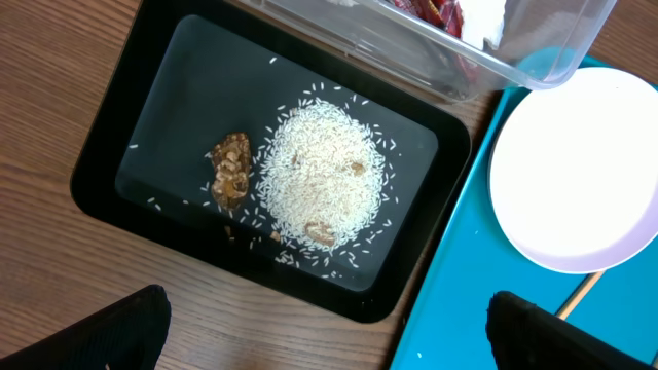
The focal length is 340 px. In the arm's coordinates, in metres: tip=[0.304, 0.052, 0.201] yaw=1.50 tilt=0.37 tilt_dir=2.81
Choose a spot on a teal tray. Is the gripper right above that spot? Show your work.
Teal tray: at (478, 267)
Spot straight below the gripper: (305, 201)
Gap right in the picture ≈ 0.167 m
Gap up in the picture ≈ -0.065 m
Picture right, in the arm's axes = (cos(yaw), sin(yaw)) = (cos(1.50), sin(1.50)) = (0.071, 0.997)
Picture up, in the arm's axes = (-sin(yaw), cos(yaw)) = (-0.997, 0.071)
Move = gap right × picture right + gap up × picture up = 0.167 × (0.071, 0.997) + (-0.065) × (-0.997, 0.071) = (0.077, 0.162) m
Goal = tip + move = (0.304, 0.052) + (0.077, 0.162) = (0.381, 0.214) m
Length of the move = √(0.077² + 0.162²) = 0.179 m
Lined up (within 0.02 m)? 0.179 ≥ 0.02, so no
